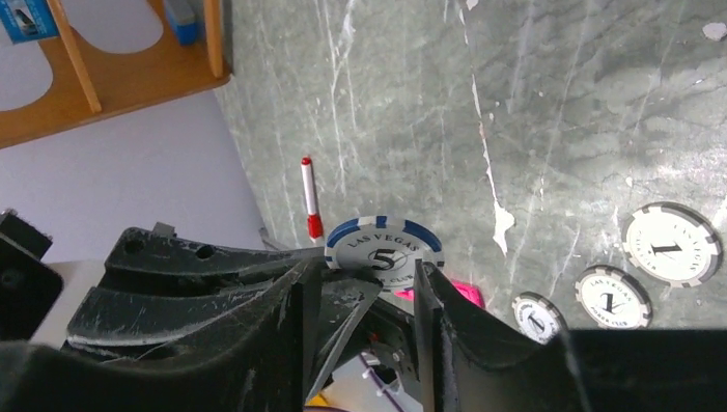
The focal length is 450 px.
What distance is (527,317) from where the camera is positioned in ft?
0.95

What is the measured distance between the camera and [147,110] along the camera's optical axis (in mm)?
632

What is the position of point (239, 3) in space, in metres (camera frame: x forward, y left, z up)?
(0.467, 0.127, 0.207)

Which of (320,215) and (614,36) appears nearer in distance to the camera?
(614,36)

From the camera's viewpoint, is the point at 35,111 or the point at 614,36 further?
the point at 35,111

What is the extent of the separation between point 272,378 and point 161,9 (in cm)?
62.4

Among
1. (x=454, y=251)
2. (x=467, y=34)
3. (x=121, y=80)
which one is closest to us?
(x=467, y=34)

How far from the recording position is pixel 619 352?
0.03 m

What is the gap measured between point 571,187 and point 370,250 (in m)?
0.13

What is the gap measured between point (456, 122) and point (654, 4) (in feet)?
0.41

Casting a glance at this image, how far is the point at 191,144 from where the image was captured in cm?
66.9

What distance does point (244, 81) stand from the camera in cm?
54.5

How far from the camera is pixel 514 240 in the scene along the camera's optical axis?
27.3cm

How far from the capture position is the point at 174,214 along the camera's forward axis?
67.0 centimetres

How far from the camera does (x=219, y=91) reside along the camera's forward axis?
2.115ft

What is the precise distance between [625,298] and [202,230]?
60.6cm

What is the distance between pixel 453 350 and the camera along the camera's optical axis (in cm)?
7.3

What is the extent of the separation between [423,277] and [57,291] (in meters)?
0.18

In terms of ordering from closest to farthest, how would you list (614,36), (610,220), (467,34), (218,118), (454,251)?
1. (614,36)
2. (610,220)
3. (467,34)
4. (454,251)
5. (218,118)

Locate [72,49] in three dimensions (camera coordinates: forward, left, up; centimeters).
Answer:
(42.1, 26.5, 14.2)

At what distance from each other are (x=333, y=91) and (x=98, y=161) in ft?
1.31

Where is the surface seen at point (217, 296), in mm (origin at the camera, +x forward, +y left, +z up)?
(176, 56, -35)
